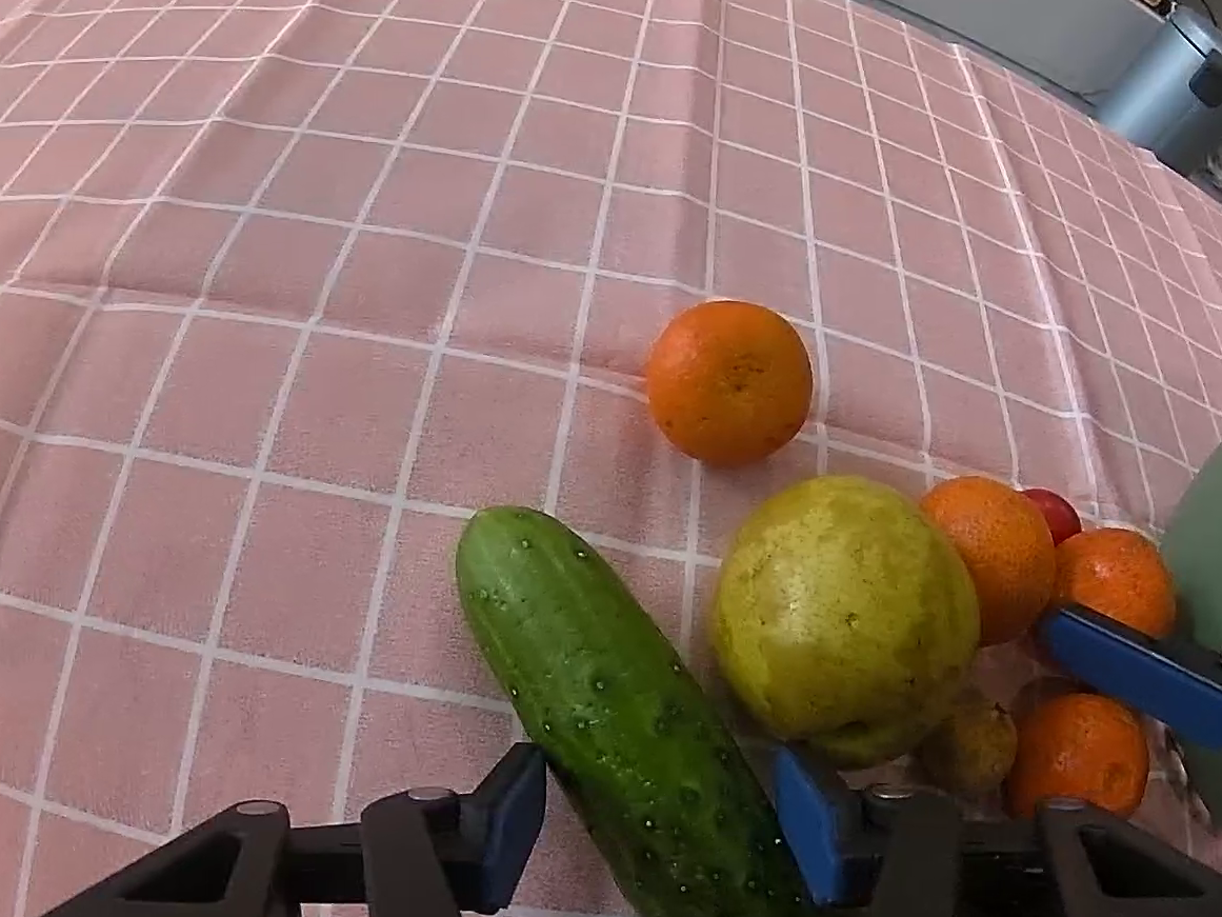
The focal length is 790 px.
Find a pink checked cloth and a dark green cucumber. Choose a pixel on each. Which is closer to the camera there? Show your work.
Pink checked cloth: pixel (245, 242), depth ≈ 20.2 cm
Dark green cucumber: pixel (649, 764), depth ≈ 14.7 cm
Depths: 14.7 < 20.2
Answer: dark green cucumber
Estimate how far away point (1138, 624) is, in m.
0.191
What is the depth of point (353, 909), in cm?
15.1
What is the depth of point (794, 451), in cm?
22.9
